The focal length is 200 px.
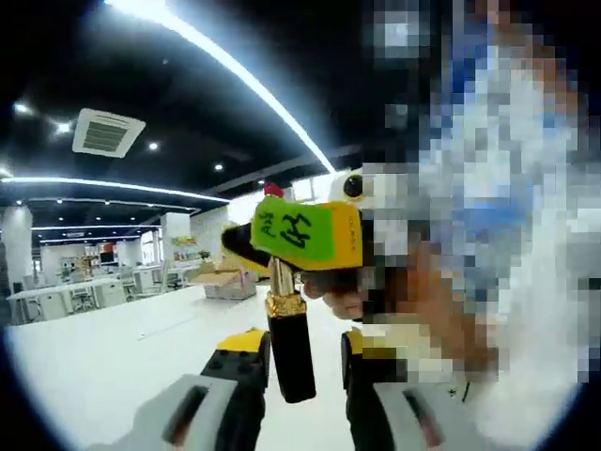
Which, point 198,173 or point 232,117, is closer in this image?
point 232,117

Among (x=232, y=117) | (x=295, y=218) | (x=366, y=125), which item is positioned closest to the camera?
(x=295, y=218)

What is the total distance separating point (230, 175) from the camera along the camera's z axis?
4.427 metres

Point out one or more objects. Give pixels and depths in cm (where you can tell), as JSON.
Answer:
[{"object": "lipstick", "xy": [292, 362], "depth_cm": 8.2}, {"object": "gold band", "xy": [285, 304]}, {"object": "cardboard box", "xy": [225, 282], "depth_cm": 74.8}, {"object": "white table", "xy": [112, 357]}]

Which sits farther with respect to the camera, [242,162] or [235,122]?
[242,162]

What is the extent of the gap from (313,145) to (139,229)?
6.676m

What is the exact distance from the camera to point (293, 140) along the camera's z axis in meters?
3.498

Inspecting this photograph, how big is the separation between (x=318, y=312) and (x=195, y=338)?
14.35 inches

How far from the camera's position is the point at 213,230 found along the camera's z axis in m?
5.872

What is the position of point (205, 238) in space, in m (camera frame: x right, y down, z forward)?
(-3.242, 0.045, 5.897)

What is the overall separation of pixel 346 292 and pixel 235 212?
20.051 ft

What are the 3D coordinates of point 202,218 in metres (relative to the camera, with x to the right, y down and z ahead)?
(-3.427, -0.615, 6.005)

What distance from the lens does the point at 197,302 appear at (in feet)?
2.593

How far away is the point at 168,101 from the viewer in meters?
1.638

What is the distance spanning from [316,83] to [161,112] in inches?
84.35

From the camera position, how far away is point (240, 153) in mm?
3579

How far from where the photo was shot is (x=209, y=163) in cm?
361.7

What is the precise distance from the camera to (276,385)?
24.5 centimetres
